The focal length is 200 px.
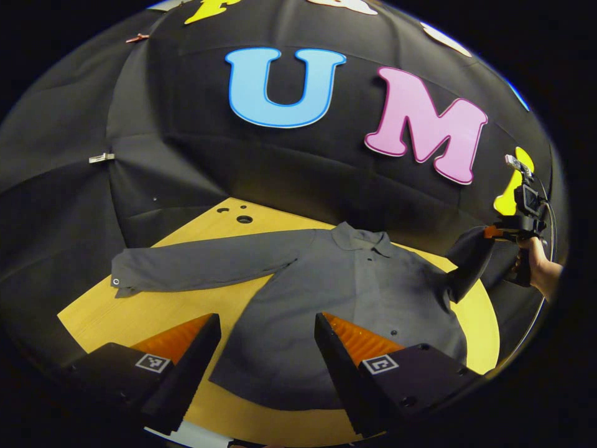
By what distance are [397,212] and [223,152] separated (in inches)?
24.67

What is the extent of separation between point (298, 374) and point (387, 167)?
576mm

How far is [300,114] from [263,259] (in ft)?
1.465

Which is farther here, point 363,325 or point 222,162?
point 222,162

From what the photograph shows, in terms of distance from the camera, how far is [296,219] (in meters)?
0.730

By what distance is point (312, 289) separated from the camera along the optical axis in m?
0.415

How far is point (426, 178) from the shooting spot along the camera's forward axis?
483 mm

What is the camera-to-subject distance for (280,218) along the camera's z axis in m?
0.717

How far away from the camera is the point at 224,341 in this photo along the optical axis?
260 millimetres

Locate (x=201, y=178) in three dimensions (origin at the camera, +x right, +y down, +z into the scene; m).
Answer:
(-0.385, -0.211, 0.714)

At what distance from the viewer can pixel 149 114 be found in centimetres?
48.9

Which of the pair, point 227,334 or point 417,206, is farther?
point 417,206

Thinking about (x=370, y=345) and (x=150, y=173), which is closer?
(x=370, y=345)

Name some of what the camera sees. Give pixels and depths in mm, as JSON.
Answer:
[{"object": "grey long-sleeved shirt", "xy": [326, 299], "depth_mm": 393}, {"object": "wooden table", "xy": [133, 315], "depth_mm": 237}]

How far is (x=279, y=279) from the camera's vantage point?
1.408 ft

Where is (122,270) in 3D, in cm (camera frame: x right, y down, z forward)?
(-37.5, 11.6, 29.4)

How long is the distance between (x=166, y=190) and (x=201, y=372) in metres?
0.808

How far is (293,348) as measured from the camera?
272 millimetres
